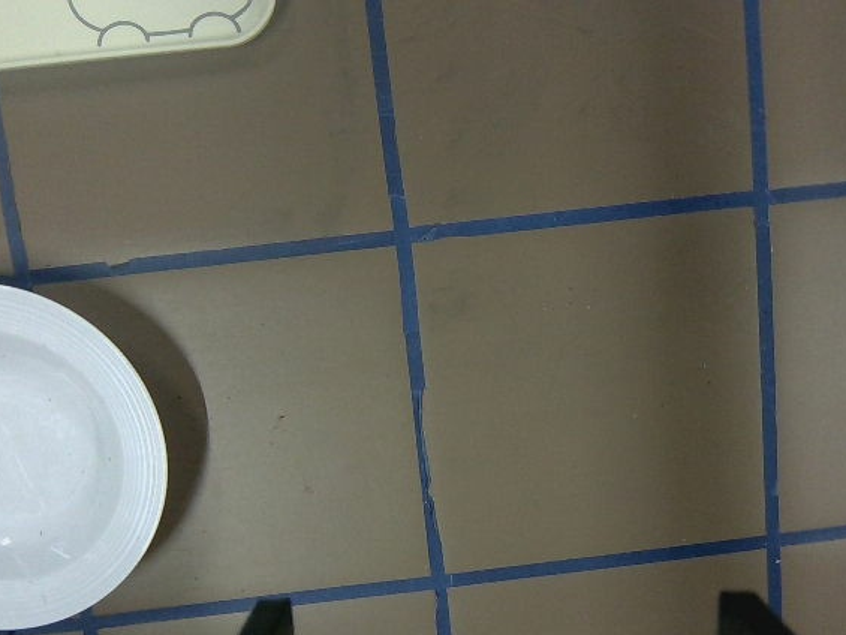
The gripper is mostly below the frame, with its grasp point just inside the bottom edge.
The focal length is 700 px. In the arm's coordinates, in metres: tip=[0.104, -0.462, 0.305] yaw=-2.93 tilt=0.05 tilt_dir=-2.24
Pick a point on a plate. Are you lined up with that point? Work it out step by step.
Plate: at (65, 433)
Going straight down, the gripper lands at: (450, 409)
Offset right in the picture ≈ -0.255 m
Offset up in the picture ≈ -0.008 m
Picture right, in the arm's axes = (cos(yaw), sin(yaw)) = (cos(-2.93), sin(-2.93)) = (-0.978, -0.210)
Picture up, in the arm's axes = (-sin(yaw), cos(yaw)) = (0.210, -0.978)
Move = offset right × picture right + offset up × picture up = -0.255 × (-0.978, -0.210) + (-0.008) × (0.210, -0.978) = (0.248, 0.061) m
Target = tip + move = (0.104, -0.462) + (0.248, 0.061) = (0.352, -0.401) m
Length of the move = √(0.248² + 0.061²) = 0.255 m
Lined up (within 0.02 m)? 0.255 ≥ 0.02, so no
